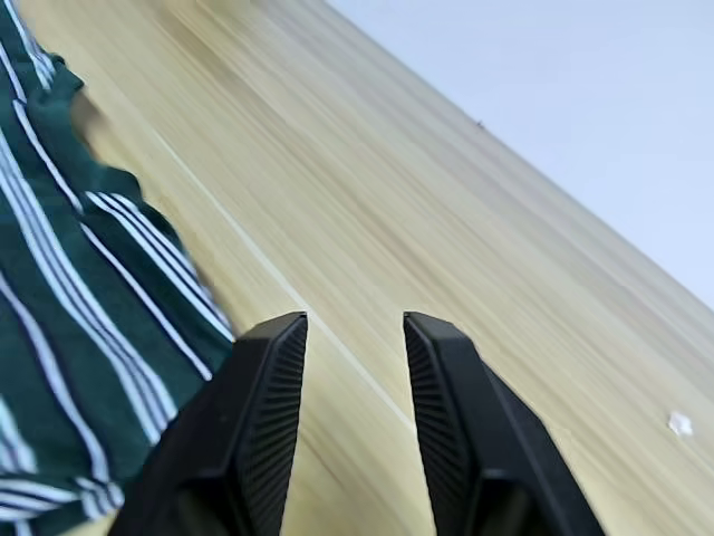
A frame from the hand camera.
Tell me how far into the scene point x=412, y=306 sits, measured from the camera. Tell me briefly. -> That's 23 cm.
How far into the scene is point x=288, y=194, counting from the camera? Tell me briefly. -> 25 cm.
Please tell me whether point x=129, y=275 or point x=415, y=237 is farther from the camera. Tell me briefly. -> Point x=415, y=237, by depth.
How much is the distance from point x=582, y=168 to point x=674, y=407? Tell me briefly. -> Straight line: 40 cm.
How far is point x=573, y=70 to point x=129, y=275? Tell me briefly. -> I'd say 64 cm.
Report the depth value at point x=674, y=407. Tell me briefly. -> Around 28 cm.
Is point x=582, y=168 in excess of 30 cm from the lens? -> yes
